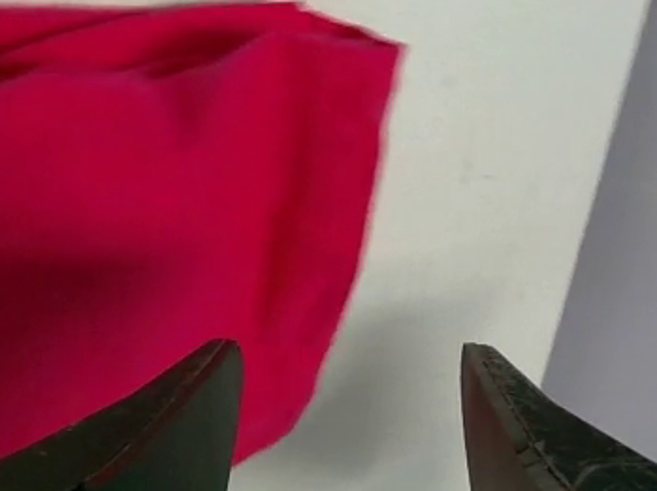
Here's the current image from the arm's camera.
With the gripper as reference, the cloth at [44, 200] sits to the left.
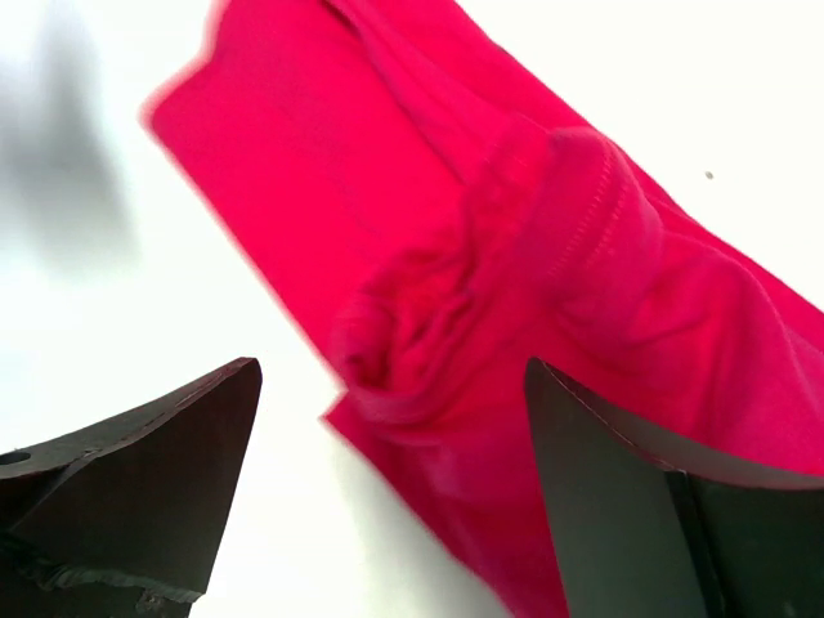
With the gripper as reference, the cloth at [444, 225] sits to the right.
